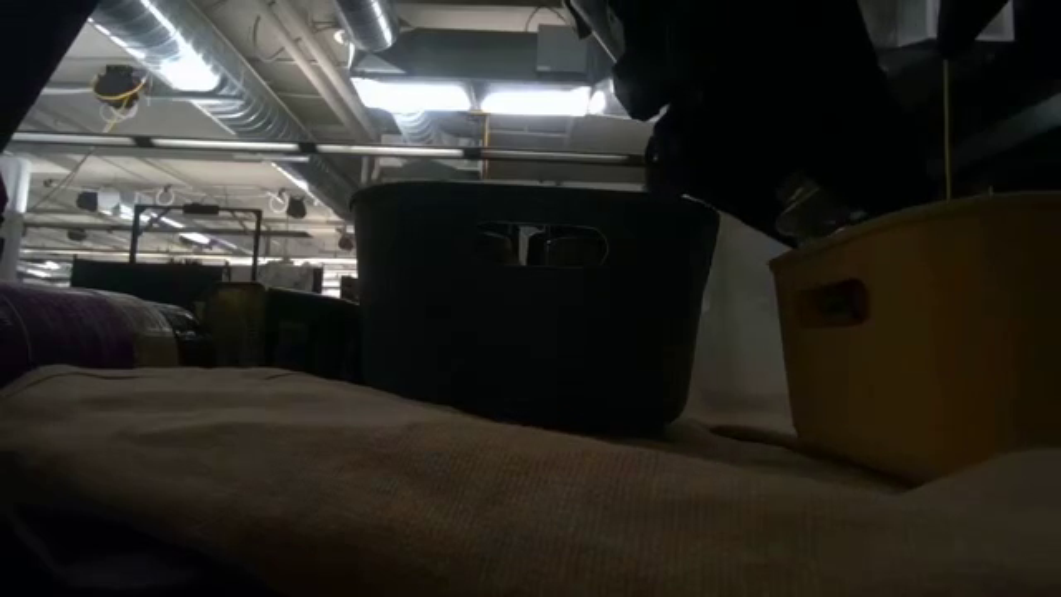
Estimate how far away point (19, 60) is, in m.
0.344
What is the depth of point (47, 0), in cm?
33.4
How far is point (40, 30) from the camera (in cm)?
34.1
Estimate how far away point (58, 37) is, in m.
0.350
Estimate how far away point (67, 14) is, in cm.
34.5
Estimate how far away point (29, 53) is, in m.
0.345
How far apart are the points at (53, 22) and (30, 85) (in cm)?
4.6
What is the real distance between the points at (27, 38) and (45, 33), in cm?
1.0
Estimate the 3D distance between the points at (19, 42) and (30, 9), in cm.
2.3
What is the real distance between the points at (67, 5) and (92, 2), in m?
0.014
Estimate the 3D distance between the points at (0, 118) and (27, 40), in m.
0.058
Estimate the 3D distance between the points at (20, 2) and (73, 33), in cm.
3.0
